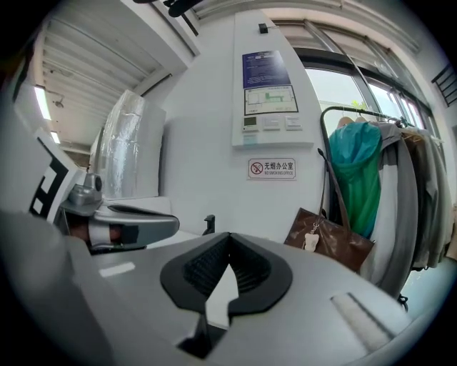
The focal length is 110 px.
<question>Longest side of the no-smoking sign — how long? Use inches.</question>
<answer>Approx. 9.3 in</answer>
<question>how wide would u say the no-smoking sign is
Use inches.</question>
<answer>Approx. 4.2 in</answer>
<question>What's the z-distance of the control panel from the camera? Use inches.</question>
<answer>Approx. 20.6 in</answer>
